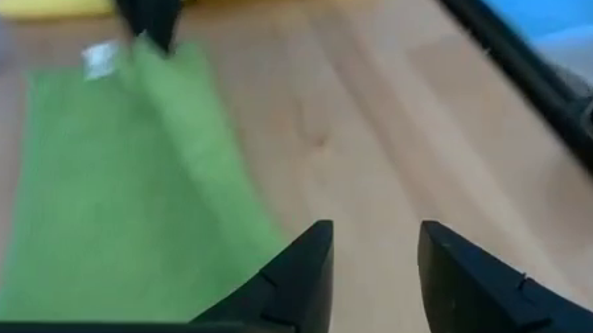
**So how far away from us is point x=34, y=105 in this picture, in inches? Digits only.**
11.7

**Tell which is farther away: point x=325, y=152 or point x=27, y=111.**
point x=27, y=111

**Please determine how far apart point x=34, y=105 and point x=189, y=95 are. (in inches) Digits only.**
4.2

